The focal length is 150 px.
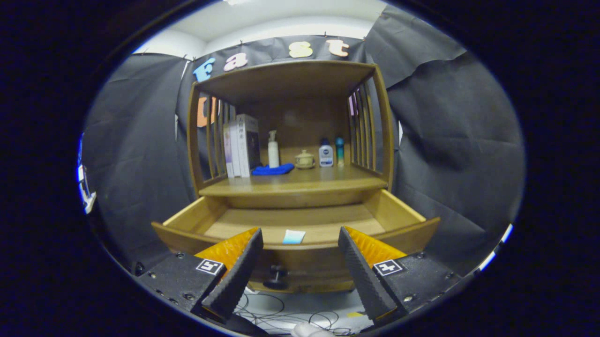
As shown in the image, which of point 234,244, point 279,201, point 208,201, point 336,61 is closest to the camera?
point 234,244

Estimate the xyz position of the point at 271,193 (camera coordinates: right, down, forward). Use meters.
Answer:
(-0.077, 0.060, 0.349)

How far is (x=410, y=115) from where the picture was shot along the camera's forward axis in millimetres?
673

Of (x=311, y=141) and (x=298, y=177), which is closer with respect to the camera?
(x=298, y=177)

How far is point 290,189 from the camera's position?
364mm

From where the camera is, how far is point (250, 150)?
0.563 meters

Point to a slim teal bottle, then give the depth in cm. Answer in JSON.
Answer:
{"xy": [339, 150], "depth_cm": 66.4}

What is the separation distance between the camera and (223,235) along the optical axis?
1.031ft

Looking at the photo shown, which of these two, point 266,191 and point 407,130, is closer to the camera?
point 266,191

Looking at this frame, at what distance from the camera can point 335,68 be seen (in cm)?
33.0

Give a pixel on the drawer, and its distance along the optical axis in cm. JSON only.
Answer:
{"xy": [399, 210], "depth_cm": 25.9}

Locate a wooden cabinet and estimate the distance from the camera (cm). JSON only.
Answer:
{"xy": [291, 76], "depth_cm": 38.6}

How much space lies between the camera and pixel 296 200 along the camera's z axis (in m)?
0.459

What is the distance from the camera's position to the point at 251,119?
57.7cm

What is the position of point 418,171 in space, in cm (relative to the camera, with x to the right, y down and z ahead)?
(67.9, 0.3, 70.8)

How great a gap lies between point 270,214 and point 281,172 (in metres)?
0.181

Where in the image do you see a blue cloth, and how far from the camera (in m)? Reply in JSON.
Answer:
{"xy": [273, 171], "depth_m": 0.560}

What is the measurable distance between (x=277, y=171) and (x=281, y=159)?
149 millimetres

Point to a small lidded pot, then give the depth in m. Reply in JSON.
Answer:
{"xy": [304, 159], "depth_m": 0.620}

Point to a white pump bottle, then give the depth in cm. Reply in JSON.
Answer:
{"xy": [273, 149], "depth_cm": 63.8}

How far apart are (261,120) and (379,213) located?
25.48 inches

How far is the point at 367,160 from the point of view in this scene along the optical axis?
480mm

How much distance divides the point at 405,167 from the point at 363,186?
71.0cm
